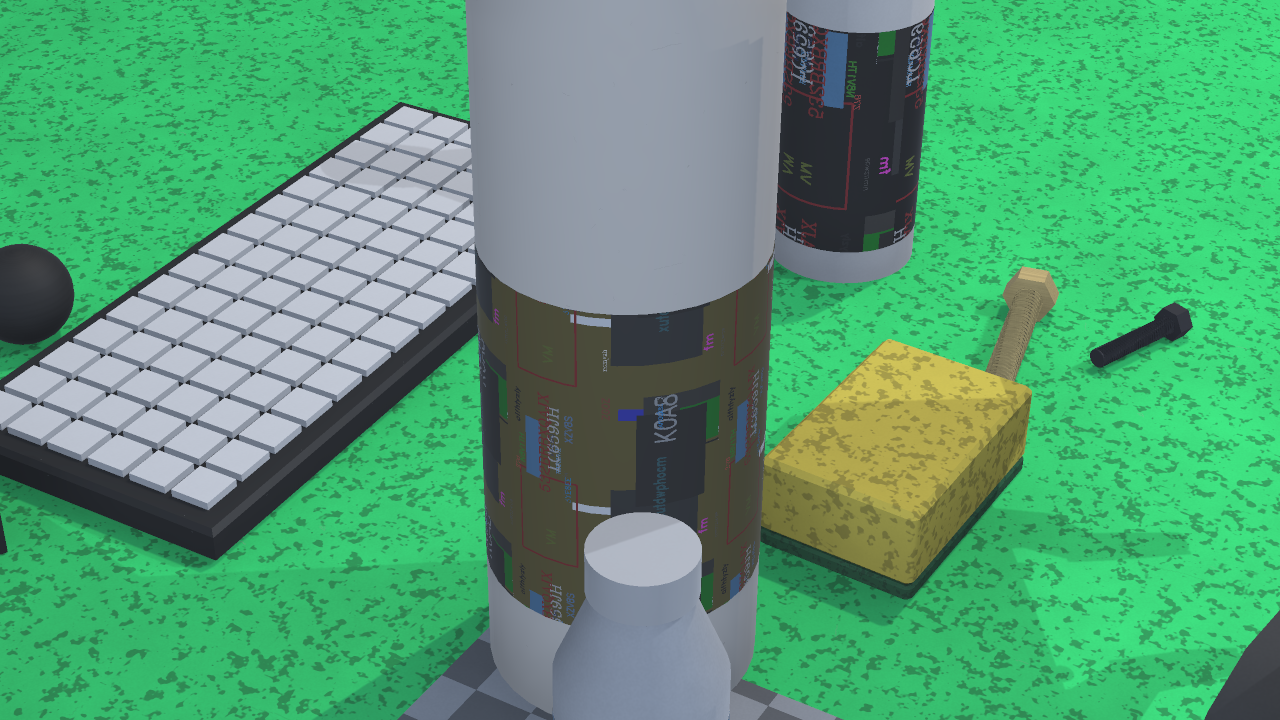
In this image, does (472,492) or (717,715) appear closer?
(717,715)

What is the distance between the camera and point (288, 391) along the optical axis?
0.820 metres

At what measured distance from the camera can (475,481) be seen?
0.799 meters

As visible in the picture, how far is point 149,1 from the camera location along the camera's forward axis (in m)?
1.141

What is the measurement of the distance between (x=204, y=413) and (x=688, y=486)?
241mm

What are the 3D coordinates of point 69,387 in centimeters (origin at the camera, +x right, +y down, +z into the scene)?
(-21.3, 1.0, 81.7)

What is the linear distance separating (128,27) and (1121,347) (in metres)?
0.542

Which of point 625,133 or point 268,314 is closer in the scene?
point 625,133

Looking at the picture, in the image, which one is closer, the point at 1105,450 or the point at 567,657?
the point at 567,657

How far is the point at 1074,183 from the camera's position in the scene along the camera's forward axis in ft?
3.241

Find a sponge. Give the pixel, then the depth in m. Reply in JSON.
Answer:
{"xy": [894, 467], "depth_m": 0.746}

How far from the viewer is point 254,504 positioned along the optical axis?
76.8cm

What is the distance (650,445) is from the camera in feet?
2.069

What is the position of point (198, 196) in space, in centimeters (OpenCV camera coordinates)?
(-19.6, -7.3, 97.1)

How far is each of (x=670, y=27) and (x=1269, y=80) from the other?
0.598 meters

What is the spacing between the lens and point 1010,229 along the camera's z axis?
953 millimetres

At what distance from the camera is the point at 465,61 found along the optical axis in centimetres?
108.6

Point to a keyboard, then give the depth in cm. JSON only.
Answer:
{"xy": [259, 343], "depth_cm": 84.3}

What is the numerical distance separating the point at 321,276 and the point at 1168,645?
36.8cm
